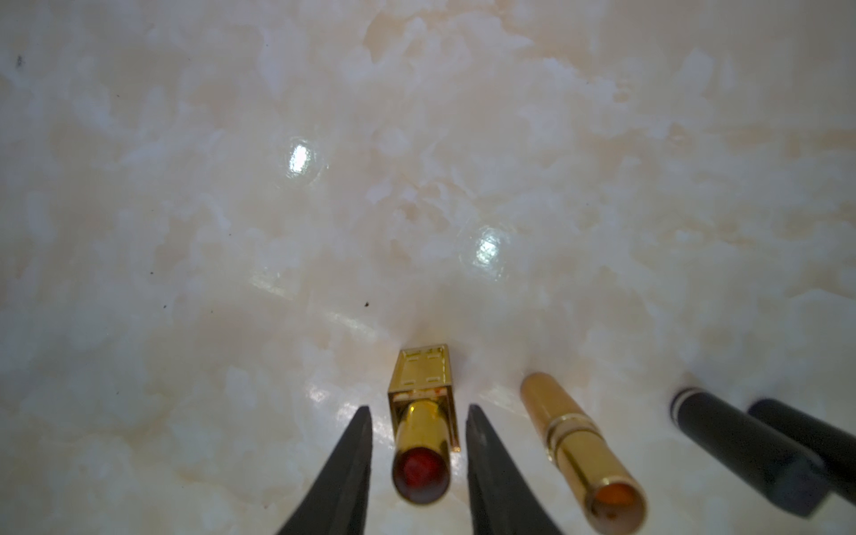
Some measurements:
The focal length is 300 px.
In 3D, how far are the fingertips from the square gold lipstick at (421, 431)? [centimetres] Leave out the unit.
1.3
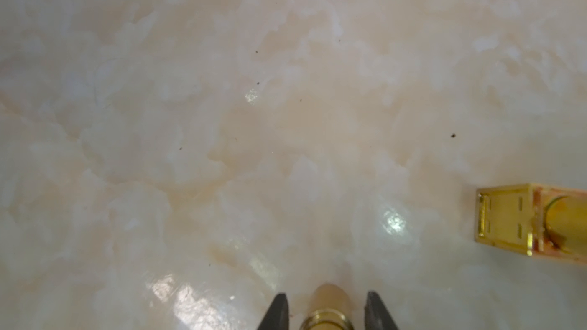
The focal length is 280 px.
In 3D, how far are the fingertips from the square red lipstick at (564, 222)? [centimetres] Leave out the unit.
7.7
